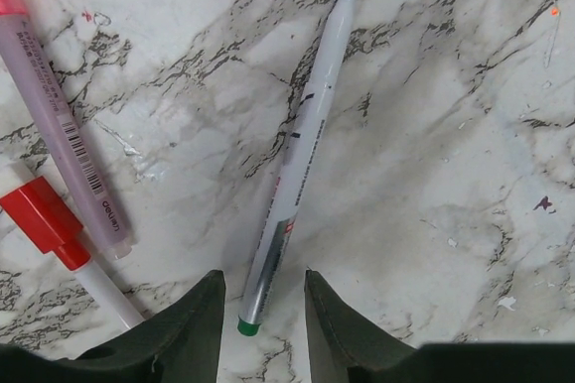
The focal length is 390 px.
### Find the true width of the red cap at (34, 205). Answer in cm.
1.6 centimetres.

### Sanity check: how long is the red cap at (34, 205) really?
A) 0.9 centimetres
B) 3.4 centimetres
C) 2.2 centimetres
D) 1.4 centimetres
B

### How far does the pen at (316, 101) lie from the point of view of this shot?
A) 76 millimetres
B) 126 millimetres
B

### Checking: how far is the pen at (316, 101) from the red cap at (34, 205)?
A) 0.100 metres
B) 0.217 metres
A

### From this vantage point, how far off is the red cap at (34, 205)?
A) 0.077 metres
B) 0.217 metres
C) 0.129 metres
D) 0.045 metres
C

